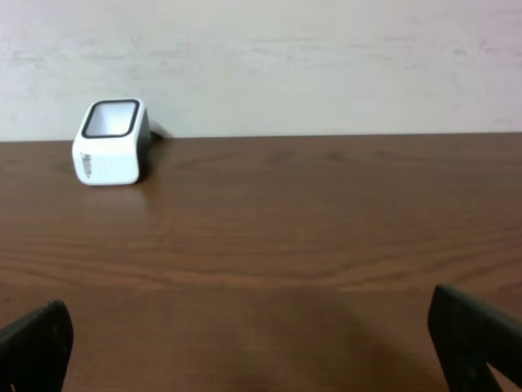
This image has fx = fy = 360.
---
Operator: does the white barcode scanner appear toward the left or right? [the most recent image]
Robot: left
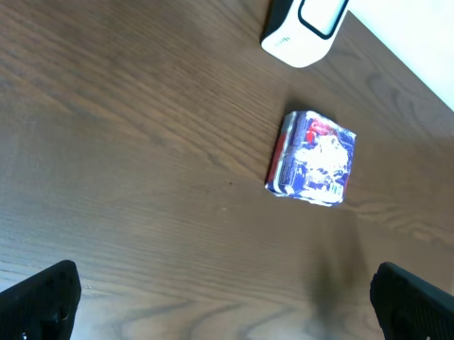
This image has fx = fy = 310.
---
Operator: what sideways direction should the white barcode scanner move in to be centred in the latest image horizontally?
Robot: left
